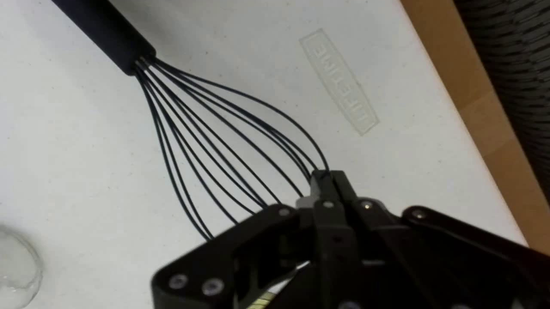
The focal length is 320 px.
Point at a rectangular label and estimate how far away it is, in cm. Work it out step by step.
Pixel: (339, 81)
Endpoints: (310, 34), (370, 129)
Size in pixels = √((370 − 310)² + (129 − 34)²) = 112 px
Actual size ≈ 7.8 cm
Distance = focal length × actual size / size in pixels = 320 × 7.8 / 112 = 22.3 cm
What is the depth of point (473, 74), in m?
0.222
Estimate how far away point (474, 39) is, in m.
0.248
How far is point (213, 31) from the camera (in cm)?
20.3
